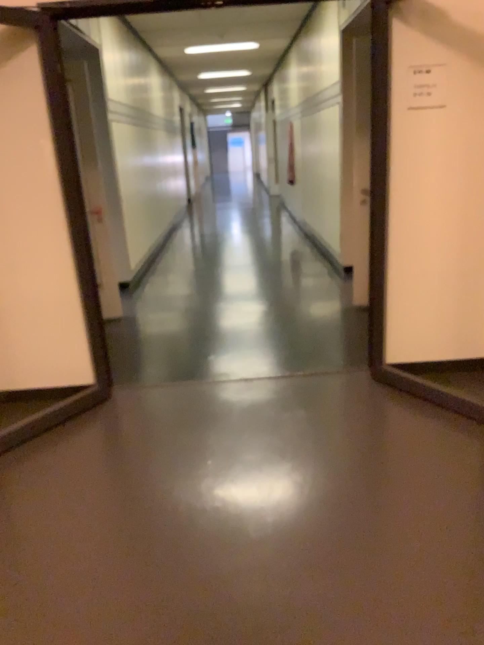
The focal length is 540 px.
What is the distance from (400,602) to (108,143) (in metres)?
4.38

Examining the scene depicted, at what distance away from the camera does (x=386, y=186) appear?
121 inches

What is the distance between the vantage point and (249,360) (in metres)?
3.83

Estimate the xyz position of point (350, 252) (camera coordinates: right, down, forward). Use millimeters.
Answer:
(940, -545, 4668)

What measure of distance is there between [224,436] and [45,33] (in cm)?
229

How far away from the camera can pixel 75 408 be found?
3.20 metres

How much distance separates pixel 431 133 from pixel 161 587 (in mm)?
2596

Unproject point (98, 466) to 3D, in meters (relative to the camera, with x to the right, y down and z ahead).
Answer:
(-0.70, 0.74, 2.66)

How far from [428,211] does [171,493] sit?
2.08 m

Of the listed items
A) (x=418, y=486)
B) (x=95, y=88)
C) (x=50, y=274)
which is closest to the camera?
(x=418, y=486)

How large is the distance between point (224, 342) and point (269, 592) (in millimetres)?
2428

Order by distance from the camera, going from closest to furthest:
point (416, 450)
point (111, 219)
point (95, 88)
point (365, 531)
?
point (365, 531) < point (416, 450) < point (95, 88) < point (111, 219)

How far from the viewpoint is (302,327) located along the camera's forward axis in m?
4.36

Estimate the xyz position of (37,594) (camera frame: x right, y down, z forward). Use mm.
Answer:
(-711, 978, 1905)

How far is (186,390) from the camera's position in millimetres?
3441

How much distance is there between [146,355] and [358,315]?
1.78 meters

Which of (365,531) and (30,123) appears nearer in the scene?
(365,531)

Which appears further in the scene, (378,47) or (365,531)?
(378,47)

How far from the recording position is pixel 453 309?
3301 mm

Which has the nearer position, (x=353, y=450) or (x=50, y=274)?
(x=353, y=450)

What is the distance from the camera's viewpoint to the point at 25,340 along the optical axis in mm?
3314

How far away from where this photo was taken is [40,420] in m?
3.01

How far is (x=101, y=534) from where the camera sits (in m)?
2.18
